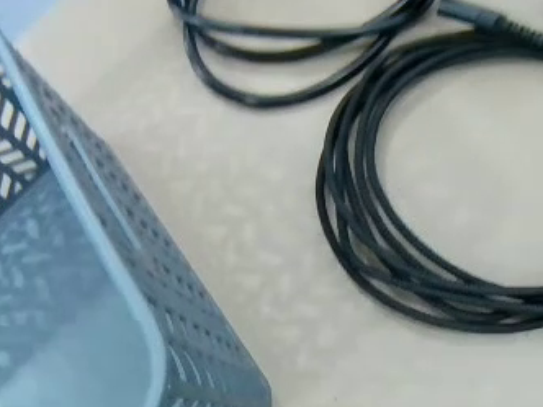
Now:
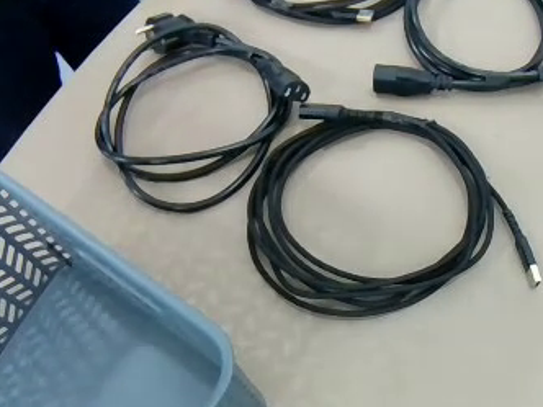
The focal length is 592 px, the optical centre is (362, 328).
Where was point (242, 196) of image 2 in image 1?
[330, 104]
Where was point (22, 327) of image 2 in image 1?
[15, 205]
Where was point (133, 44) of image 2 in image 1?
out of view
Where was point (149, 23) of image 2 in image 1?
out of view
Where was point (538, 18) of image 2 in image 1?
out of view
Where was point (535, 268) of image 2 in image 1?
out of view
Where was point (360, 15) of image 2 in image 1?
out of view
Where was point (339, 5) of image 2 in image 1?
out of view
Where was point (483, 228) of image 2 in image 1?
out of view
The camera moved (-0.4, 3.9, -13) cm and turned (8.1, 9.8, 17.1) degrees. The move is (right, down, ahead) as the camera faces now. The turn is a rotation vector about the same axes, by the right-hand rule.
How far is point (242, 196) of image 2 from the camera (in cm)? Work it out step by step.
Same point in image 1: (330, 104)
Lens distortion: too large to triangulate
Depth by eye: about 42.2 cm
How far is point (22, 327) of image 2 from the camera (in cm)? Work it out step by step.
Same point in image 1: (15, 205)
Lens distortion: too large to triangulate
Depth by eye: about 40.1 cm
